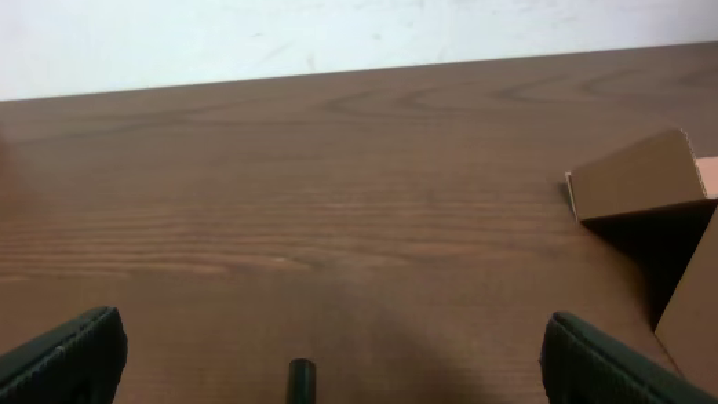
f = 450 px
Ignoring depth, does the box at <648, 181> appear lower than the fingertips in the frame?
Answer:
No.
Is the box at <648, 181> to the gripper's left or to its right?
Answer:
Right, judging by the image.
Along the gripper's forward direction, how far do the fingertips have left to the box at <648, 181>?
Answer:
Close to 14.8 cm.
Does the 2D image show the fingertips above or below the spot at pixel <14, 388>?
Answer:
In the 2D image, the fingertips are above the spot at pixel <14, 388>.
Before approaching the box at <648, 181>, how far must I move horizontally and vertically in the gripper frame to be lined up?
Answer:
The gripper should go 17.6 cm to the right and 3.8 cm down.
